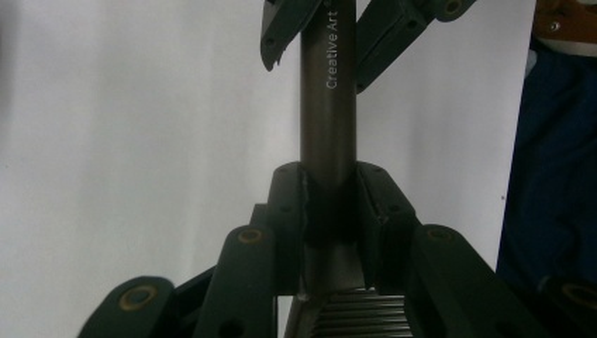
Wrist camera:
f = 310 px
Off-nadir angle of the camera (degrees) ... 6
